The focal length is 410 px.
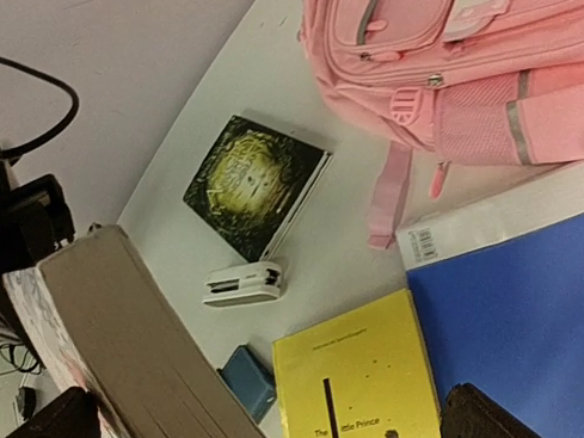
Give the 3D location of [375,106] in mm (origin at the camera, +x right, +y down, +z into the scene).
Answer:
(85, -113, 399)

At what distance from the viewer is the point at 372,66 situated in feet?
1.32

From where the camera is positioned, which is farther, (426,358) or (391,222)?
(391,222)

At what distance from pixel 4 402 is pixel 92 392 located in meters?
1.10

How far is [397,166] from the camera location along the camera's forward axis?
0.39m

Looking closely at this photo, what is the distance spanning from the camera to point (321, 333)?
365 millimetres

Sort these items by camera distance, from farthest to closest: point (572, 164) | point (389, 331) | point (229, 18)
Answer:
point (229, 18)
point (389, 331)
point (572, 164)

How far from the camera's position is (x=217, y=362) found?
0.45 m

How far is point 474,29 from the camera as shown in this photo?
11.08 inches

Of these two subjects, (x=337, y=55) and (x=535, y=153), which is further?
(x=337, y=55)

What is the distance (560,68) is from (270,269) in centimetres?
33.1

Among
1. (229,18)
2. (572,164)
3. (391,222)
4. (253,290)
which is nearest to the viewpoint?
(572,164)

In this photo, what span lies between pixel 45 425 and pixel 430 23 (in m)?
0.39

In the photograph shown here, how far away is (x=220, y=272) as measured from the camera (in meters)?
0.47

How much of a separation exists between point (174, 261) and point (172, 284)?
35 millimetres

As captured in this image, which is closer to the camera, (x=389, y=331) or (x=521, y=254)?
(x=521, y=254)

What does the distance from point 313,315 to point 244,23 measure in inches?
23.82

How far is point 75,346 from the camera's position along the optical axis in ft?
0.25

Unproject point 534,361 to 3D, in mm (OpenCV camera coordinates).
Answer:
(174, 102, 249)

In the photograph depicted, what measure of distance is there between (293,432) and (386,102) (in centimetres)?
32.5

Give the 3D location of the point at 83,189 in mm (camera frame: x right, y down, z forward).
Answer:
(-403, -56, 724)

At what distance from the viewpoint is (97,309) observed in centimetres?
7.9

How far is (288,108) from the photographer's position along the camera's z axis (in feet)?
1.78
